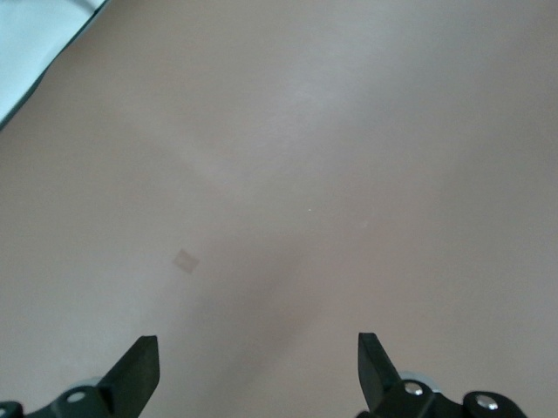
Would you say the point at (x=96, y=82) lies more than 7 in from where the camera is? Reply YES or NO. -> YES.
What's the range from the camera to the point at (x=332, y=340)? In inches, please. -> 18.4 in.
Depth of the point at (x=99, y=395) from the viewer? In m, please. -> 0.106 m.
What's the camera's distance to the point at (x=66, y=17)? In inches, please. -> 15.5 in.
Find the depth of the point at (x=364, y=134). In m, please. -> 0.440 m.
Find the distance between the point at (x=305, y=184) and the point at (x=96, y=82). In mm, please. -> 290 mm.
